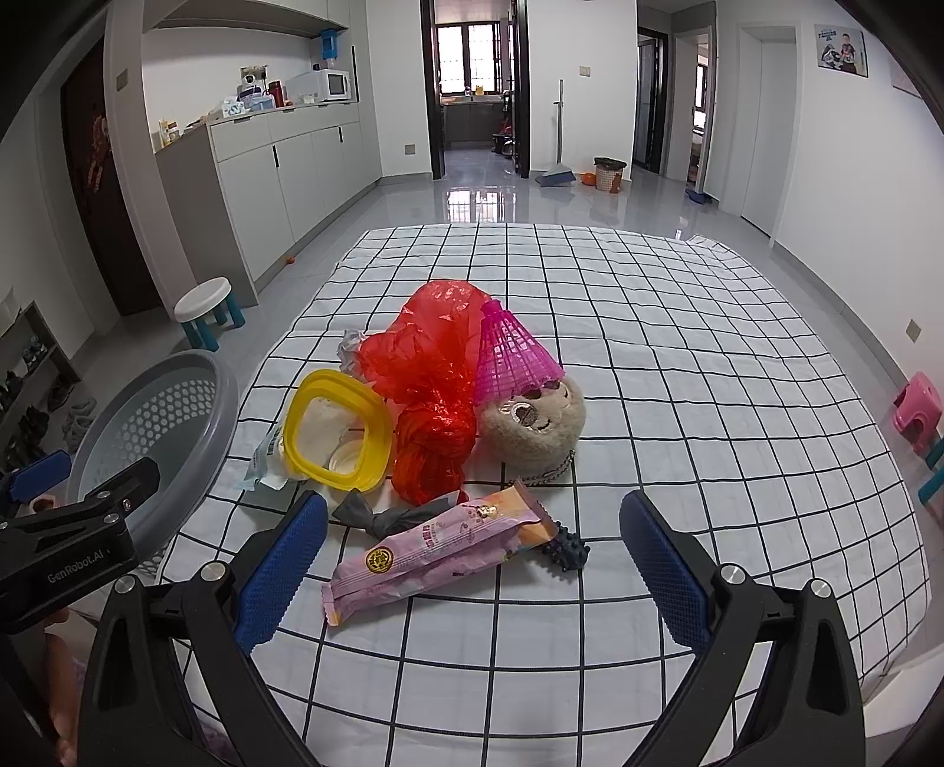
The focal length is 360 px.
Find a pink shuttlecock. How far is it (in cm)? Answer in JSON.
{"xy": [510, 360], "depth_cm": 24.3}
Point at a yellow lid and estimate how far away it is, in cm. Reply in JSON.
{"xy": [339, 428], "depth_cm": 24.6}
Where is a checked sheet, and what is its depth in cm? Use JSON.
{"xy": [708, 366], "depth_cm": 30.6}
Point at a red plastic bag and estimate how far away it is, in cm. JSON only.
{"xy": [433, 390], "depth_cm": 23.0}
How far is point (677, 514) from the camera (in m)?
0.207
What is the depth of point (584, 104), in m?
2.094
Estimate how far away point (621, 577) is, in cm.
18.3
